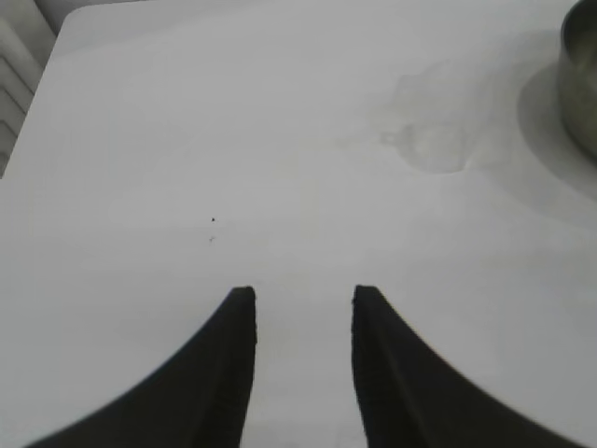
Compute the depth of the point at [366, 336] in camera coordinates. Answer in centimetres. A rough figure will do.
It's 10 centimetres away.
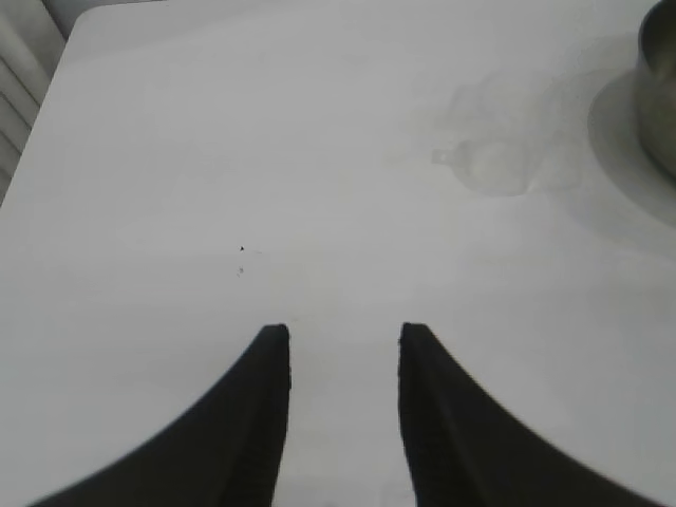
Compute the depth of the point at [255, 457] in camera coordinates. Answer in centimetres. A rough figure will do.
It's 8 centimetres away.
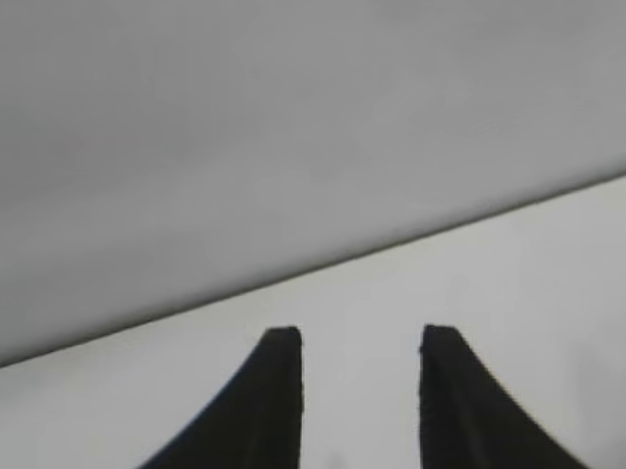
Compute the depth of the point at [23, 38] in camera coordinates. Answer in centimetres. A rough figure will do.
It's 25 centimetres away.
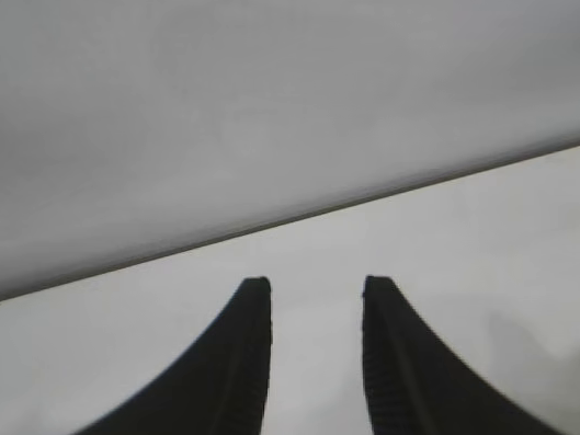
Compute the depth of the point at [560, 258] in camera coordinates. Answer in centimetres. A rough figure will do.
It's 33 centimetres away.
